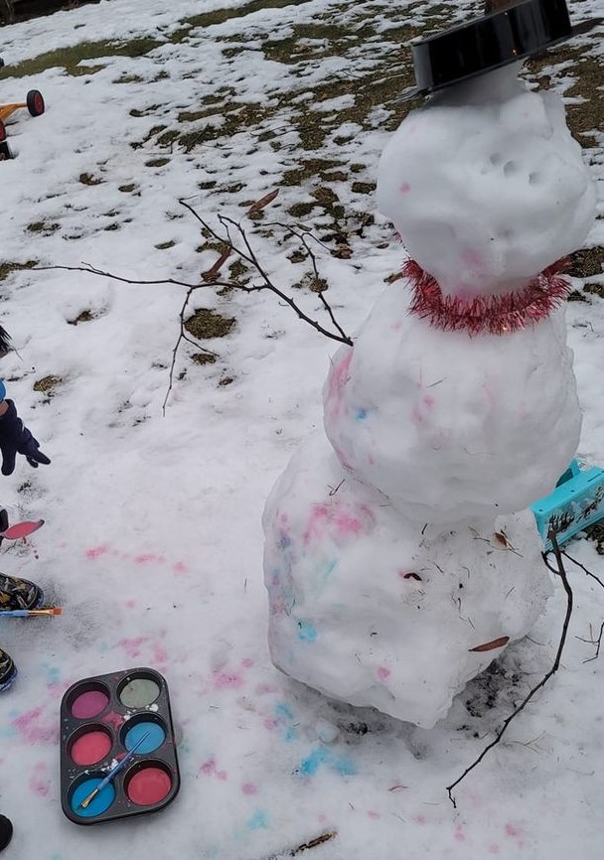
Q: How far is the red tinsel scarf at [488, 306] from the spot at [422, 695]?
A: ~0.65 meters.
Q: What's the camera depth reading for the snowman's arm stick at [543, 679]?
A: ~1.74 meters.
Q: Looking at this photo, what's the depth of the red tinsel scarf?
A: ~1.51 meters.
